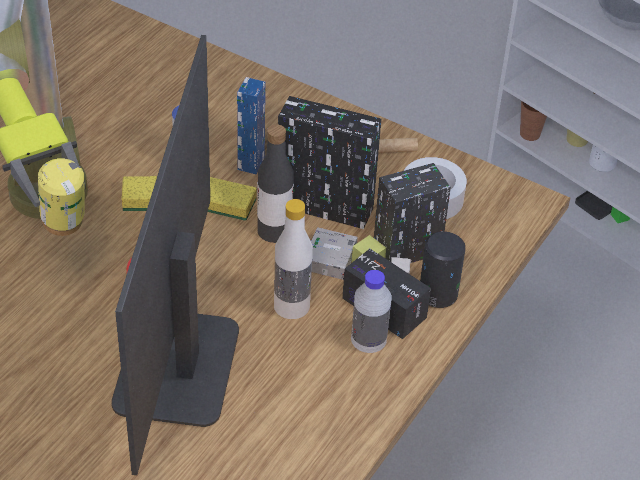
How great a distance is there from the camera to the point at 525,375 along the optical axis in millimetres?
3165

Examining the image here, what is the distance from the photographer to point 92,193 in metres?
2.49

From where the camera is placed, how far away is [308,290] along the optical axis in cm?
227.4

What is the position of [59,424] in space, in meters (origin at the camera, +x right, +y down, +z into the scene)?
(-0.397, 0.281, 2.136)

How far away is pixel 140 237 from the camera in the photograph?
179.7cm

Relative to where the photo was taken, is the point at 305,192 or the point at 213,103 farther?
the point at 213,103

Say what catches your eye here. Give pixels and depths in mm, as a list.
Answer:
- bottle [293, 265]: 2210 mm
- jar [61, 196]: 1968 mm

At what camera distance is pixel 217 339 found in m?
2.25

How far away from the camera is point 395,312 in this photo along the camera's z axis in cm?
225.2

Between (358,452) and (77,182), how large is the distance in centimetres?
58.6

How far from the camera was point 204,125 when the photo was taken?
218.3 centimetres

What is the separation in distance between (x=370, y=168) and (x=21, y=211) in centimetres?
61.4

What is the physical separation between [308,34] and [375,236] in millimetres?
1714

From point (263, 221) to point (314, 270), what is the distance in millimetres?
123

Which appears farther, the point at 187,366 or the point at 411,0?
the point at 411,0

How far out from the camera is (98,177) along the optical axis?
2.52 m

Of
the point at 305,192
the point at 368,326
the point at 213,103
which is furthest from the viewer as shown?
the point at 213,103

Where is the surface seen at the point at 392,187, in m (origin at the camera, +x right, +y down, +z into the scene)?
(0.119, -0.086, 2.297)
